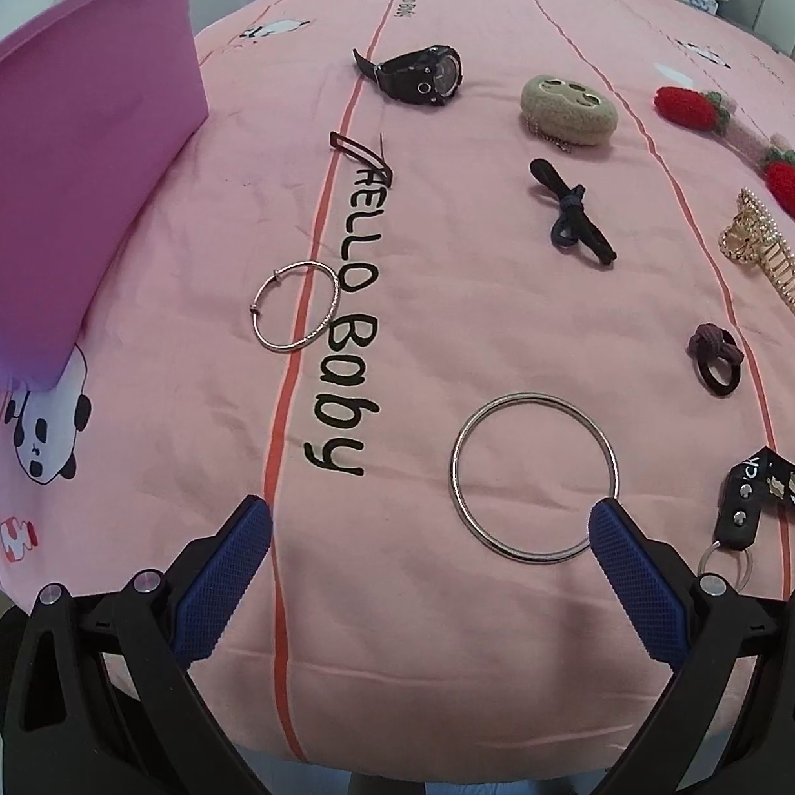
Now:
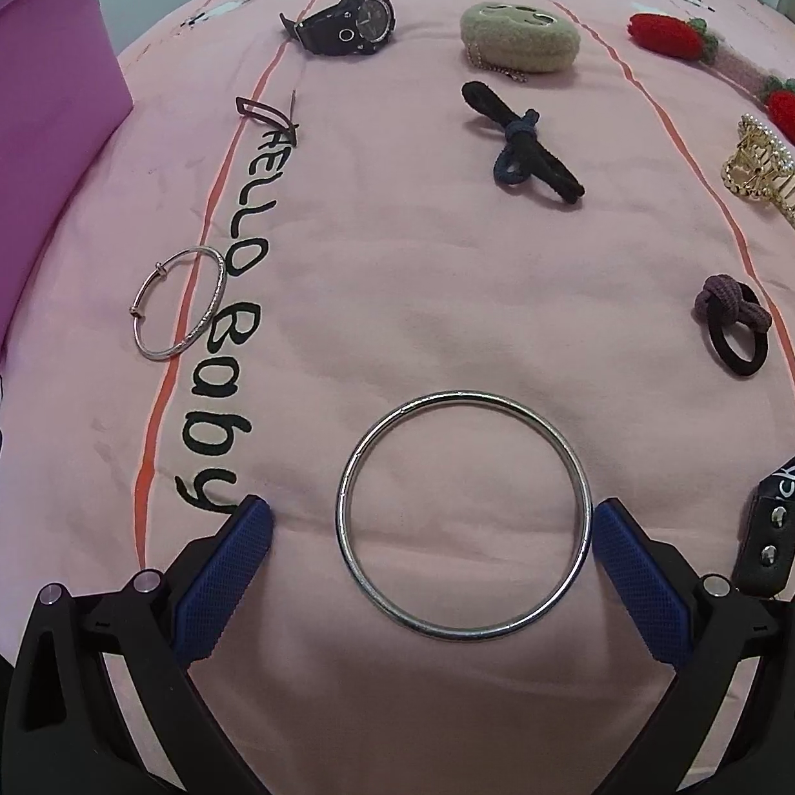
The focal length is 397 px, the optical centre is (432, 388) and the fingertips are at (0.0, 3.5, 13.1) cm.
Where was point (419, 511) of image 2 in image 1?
[507, 473]
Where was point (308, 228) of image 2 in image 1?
[412, 261]
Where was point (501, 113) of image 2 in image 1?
[558, 187]
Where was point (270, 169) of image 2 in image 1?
[370, 204]
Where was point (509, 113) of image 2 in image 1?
[564, 187]
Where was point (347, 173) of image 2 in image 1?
[439, 221]
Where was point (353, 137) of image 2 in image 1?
[440, 188]
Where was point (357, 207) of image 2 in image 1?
[450, 250]
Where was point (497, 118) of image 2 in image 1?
[554, 190]
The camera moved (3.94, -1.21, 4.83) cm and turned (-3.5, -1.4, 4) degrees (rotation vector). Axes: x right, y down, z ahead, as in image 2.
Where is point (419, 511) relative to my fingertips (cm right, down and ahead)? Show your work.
In image 1: (507, 473)
Lens distortion: small
With the camera's turn undone = (507, 473) rotated by (3.5, 1.4, -4) degrees = (521, 443)
Shift in x = 521 - 419 = 102 px
Pixels from centre = 521 - 432 = 89 px
Depth = (focal length * move right - pixels from centre * move ahead) / shift = (397 * 3.94 - 89 * 4.83) / 102 = (1564.18 - 429.87) / 102 = 1134.31 / 102 = 11.1 cm
Right of the camera ~ -0.4 cm
Down from the camera ~ 3.6 cm
From the fingertips = (right, down, depth) - fingertips = (-0.4, 3.6, 11.1) - (0.0, 3.5, 13.1) = (-0.4, 0.1, -2.0) cm
Between the fingers? yes
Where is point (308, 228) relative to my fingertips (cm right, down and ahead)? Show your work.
In image 1: (412, 261)
Lens distortion: too large to triangulate
Estimated depth ~ 14.4 cm
Right of the camera ~ -4.9 cm
Down from the camera ~ -6.4 cm
From the fingertips = (right, down, depth) - fingertips = (-4.9, -6.4, 14.4) - (0.0, 3.5, 13.1) = (-4.9, -9.9, 1.3) cm
Between the fingers? no
